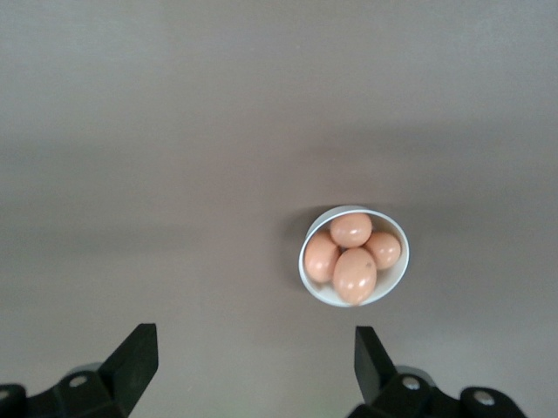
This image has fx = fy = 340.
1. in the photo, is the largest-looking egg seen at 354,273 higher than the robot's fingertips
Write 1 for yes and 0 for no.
1
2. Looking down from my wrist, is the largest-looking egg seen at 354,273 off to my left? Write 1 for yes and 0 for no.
0
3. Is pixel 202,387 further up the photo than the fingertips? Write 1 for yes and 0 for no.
0
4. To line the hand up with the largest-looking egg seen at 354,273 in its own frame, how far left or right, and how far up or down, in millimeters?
85 to the right and 23 down
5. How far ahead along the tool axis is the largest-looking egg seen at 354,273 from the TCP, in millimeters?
167
